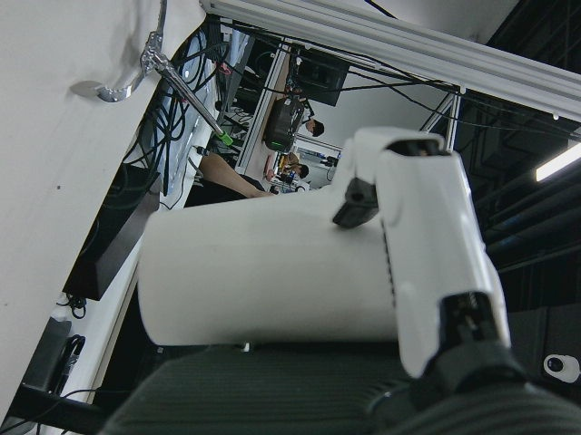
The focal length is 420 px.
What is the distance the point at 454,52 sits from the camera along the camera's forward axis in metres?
0.60

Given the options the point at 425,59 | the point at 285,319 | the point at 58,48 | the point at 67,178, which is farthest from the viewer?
the point at 425,59

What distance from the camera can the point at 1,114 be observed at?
30.1cm

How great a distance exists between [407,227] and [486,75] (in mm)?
605

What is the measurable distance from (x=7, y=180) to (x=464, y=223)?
35.5cm

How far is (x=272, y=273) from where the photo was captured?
15.7 cm

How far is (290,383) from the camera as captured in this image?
0.10 meters

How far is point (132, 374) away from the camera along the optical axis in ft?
2.04

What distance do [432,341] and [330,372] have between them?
0.03m

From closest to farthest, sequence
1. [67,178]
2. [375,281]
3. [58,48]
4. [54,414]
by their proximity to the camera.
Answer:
[375,281], [58,48], [67,178], [54,414]

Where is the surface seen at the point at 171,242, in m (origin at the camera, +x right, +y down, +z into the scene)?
(-0.048, 0.009, 0.167)

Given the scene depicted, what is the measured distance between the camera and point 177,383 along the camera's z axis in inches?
3.78

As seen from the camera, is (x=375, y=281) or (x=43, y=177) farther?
(x=43, y=177)

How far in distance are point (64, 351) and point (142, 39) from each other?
0.50 meters

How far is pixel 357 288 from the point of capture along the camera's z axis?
0.14 metres

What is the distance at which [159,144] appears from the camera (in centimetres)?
70.8

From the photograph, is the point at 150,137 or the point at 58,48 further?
the point at 150,137

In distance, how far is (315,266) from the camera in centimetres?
15.2

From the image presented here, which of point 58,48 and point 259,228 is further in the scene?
point 58,48

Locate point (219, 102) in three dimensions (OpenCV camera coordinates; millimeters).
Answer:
(-216, -351, 1253)

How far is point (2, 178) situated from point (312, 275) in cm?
28.9

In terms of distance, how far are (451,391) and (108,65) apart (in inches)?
17.94

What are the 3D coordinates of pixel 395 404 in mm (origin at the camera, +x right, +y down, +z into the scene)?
(21, 37, 84)
